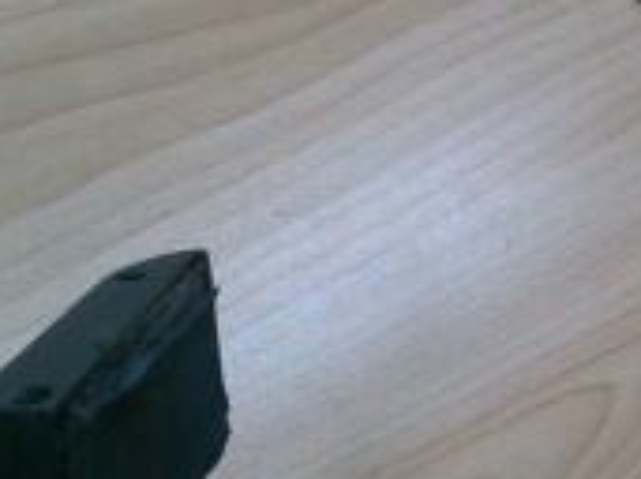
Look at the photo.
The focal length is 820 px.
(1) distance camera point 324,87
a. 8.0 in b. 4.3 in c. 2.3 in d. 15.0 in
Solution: a
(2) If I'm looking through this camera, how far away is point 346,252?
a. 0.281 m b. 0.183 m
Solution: b
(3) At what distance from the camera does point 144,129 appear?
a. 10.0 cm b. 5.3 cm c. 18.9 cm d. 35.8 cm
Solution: c
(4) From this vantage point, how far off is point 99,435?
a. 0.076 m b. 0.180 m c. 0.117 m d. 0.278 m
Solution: a
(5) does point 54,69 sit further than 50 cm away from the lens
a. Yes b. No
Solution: b
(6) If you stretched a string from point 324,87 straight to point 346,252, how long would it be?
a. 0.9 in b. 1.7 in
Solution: b
